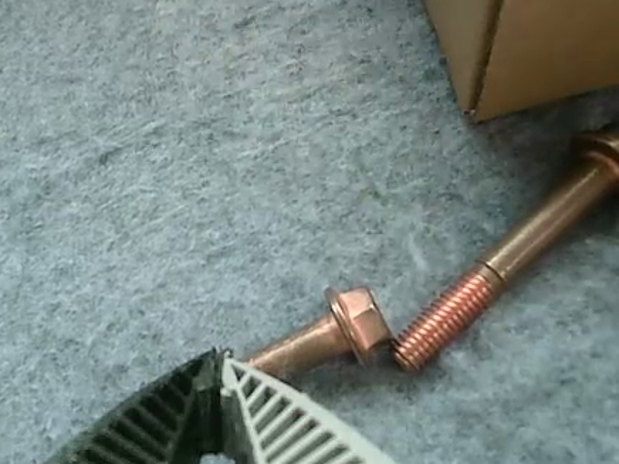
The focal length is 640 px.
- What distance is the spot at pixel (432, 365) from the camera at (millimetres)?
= 153
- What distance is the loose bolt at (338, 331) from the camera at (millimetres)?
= 145
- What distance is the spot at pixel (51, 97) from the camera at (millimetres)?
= 202
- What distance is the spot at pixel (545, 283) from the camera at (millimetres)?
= 157
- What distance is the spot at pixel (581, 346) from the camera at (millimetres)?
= 151
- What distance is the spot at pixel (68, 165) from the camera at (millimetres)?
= 191
